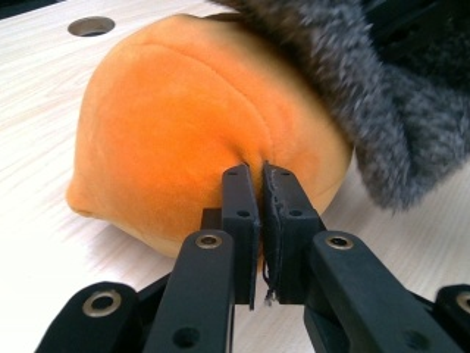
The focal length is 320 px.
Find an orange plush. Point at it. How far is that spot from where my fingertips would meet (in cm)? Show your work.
Where the fingertips would meet: at (256, 197), depth ≈ 11.4 cm
Orange plush: at (201, 105), depth ≈ 9.4 cm
Forward = object depth - fingertip depth = 9.4 - 11.4 = -2.0 cm
Right of the fingertips ≈ -1.8 cm
Down from the fingertips ≈ -2.9 cm
Total distance = √(forward² + right² + down²) = √((-2.0)² + (-1.8)² + (-2.9)²) = 4.0 cm
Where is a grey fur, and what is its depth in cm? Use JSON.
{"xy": [413, 108], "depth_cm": 12.4}
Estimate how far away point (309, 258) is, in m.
0.072
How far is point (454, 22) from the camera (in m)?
0.107
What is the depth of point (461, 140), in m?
0.127
